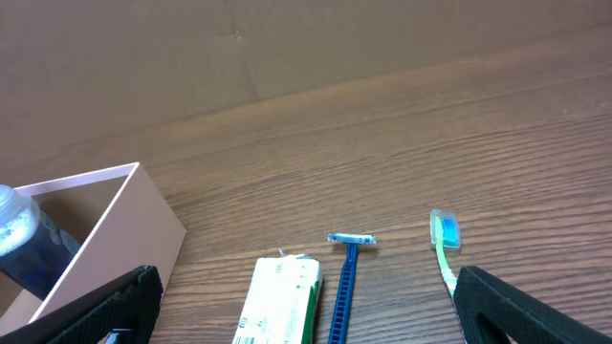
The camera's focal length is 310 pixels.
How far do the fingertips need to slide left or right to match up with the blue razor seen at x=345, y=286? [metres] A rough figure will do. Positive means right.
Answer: 0.03
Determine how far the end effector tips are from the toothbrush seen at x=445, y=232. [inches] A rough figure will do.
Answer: 8
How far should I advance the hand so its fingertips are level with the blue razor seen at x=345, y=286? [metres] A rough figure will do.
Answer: 0.12
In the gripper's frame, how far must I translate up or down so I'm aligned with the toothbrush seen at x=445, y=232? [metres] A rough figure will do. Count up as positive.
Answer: -0.09
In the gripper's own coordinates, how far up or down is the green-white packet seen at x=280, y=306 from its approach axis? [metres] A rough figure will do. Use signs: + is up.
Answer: -0.12
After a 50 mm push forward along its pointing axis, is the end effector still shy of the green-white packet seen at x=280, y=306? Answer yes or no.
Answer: Yes.
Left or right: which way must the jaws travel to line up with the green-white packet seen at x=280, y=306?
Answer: left
